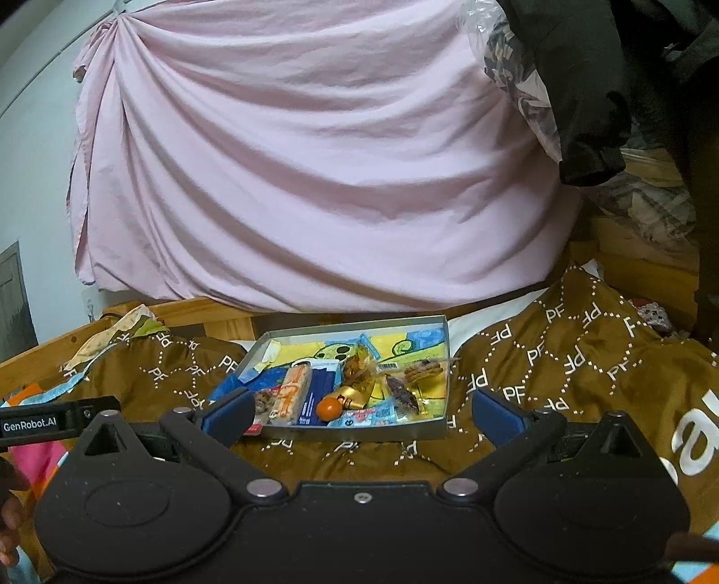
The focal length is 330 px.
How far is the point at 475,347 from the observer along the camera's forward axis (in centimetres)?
46.1

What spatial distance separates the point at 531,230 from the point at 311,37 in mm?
582

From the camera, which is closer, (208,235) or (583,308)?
(583,308)

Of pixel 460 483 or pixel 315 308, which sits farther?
pixel 315 308

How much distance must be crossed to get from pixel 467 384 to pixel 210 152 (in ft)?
2.138

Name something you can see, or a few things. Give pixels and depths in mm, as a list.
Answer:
- shallow grey tray (438, 333): 561 mm

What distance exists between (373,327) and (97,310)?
81.5 cm

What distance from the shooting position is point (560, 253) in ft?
1.824

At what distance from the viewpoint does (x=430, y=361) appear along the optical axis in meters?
0.407

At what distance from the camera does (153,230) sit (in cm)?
65.0

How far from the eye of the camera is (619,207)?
36.5cm

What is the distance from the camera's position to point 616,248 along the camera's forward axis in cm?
48.8

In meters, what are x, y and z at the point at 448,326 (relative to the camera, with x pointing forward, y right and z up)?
(0.522, 0.133, -0.024)

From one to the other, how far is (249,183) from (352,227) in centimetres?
22.8

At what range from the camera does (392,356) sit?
54.1 centimetres

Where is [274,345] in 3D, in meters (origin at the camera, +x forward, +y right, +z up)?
(0.643, -0.177, -0.068)

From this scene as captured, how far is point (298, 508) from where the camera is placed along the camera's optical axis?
51mm

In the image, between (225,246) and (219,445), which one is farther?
(225,246)
